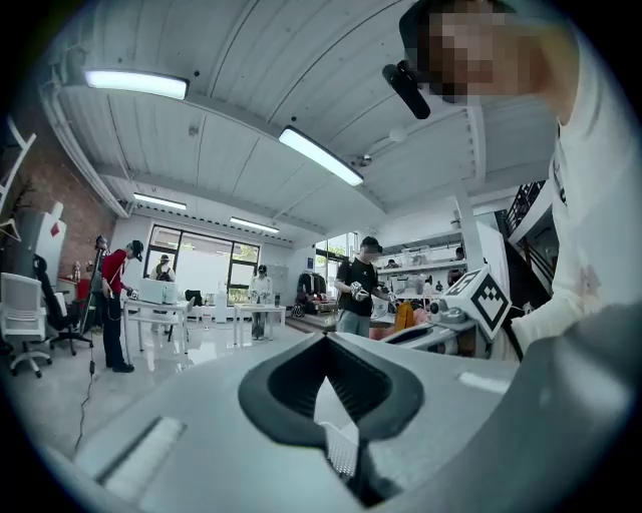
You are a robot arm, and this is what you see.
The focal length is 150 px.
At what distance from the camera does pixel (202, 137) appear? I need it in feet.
Maybe 4.5 feet.

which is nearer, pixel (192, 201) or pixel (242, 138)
Pixel (242, 138) is closer.

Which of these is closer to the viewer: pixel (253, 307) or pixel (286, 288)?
That would be pixel (253, 307).

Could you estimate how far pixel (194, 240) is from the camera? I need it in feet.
It's roughly 12.6 feet from the lens.

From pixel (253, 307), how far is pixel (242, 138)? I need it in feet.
Looks like 8.3 feet.

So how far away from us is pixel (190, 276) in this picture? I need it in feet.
12.1 feet, roughly.

